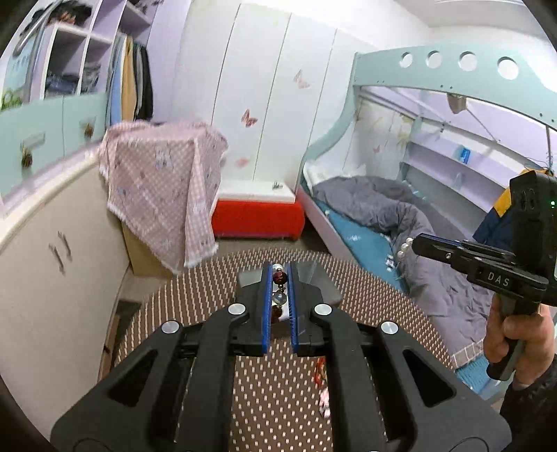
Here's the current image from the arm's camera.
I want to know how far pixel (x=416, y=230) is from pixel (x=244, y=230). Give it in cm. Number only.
111.7
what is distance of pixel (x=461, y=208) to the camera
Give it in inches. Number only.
51.5
